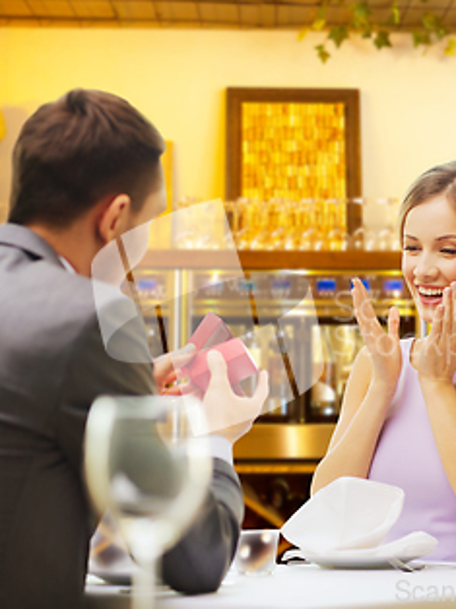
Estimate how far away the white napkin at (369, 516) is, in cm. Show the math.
Edge pixels: (283, 535), (435, 538)
Real size ~ 21.1 cm
Apparent size = sqrt((435 - 283)**2 + (538 - 535)**2) = 152 px
Focal length ~ 700 px
Depth = focal length * real size / apparent size = 700 * 21.1 / 152 = 97.2 cm
